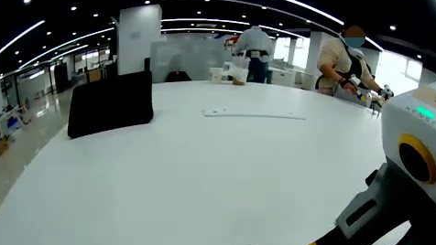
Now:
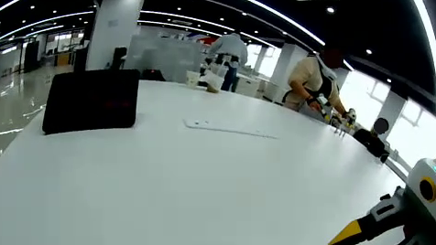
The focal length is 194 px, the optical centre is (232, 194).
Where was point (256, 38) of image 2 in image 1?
[283, 31]
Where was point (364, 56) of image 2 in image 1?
[389, 33]
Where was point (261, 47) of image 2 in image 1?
[290, 40]
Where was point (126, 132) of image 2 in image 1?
[145, 127]
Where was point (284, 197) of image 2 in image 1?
[303, 172]
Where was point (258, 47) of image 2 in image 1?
[287, 39]
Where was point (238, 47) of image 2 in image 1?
[263, 41]
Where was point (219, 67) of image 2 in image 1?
[240, 59]
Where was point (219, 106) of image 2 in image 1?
[243, 96]
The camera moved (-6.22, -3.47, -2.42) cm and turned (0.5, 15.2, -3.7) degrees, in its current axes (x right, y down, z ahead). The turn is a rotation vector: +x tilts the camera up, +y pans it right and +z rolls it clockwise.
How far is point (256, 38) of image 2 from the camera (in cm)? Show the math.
In image 1: (283, 31)
Lens distortion: too large to triangulate
Depth by eye ≈ 497.0 cm
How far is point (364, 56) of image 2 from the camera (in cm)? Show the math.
In image 1: (389, 33)
Lens distortion: too large to triangulate
Depth by eye ≈ 306.9 cm
